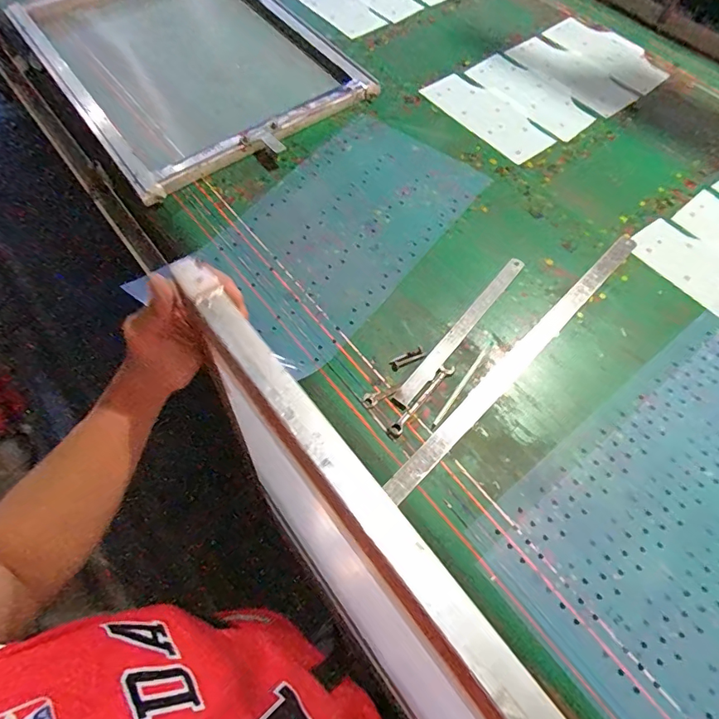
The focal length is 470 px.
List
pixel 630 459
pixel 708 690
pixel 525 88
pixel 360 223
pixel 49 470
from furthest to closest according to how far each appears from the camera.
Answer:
1. pixel 525 88
2. pixel 360 223
3. pixel 630 459
4. pixel 708 690
5. pixel 49 470

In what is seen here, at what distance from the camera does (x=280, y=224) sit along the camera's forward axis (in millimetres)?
830

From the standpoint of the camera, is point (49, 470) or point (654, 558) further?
point (654, 558)

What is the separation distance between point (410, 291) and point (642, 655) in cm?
55.7

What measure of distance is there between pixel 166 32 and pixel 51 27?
23.3 cm

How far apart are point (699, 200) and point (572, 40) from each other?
1.634 ft

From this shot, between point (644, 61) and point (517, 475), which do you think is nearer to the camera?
point (517, 475)

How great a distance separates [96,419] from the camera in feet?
1.385

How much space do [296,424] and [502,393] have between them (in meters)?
0.450

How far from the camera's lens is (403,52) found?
1045 mm

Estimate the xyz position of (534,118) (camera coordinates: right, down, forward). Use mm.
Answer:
(354, -487, 950)

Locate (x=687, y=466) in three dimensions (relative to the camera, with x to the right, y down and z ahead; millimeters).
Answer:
(446, 146, 641)

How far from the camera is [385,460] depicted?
643mm

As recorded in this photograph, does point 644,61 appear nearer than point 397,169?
No

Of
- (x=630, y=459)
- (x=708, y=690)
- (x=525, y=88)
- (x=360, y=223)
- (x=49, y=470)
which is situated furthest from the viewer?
(x=525, y=88)

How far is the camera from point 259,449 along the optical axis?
53.1cm

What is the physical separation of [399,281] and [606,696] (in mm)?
600

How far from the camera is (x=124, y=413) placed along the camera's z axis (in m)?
0.434

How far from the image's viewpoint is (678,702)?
519mm

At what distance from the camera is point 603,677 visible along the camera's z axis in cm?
53.0

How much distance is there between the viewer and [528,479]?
635 millimetres

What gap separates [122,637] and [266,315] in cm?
50.0

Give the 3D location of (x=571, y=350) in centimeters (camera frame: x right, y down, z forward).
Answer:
(32.3, -1.3, 71.5)
